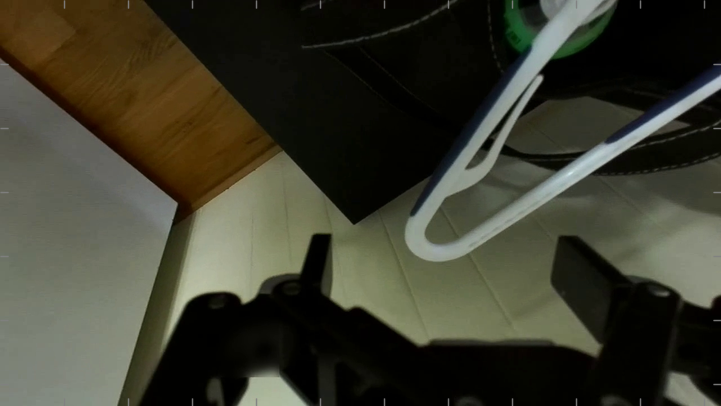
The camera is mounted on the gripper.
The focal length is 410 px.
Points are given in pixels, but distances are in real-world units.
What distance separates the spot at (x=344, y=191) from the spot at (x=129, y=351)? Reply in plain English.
Best guess: 0.427 m.
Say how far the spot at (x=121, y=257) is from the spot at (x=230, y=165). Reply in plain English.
0.351 m or so.
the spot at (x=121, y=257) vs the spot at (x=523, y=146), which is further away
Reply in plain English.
That's the spot at (x=121, y=257).
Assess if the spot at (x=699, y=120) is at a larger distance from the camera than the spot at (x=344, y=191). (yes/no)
No
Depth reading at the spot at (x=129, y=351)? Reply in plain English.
0.642 m or so.
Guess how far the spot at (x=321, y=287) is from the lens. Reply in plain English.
It's roughly 0.124 m from the lens.
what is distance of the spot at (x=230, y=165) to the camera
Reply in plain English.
The depth is 0.999 m.
